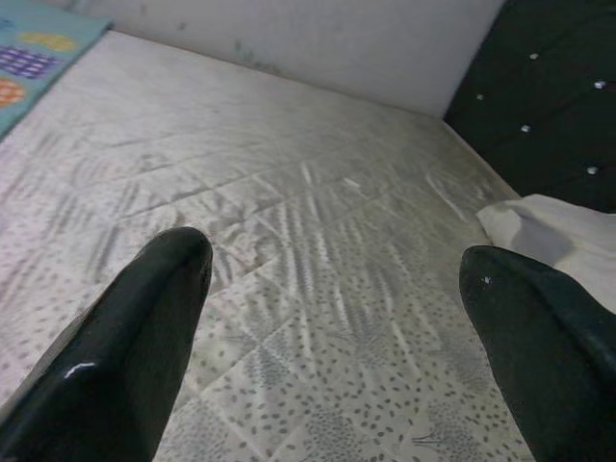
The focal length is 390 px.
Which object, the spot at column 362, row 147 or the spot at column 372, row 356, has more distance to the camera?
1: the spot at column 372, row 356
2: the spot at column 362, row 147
2
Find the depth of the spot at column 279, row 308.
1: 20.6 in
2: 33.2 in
1
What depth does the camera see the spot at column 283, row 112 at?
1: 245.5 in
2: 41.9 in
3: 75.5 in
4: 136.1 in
2
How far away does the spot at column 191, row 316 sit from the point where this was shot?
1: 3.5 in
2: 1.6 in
1
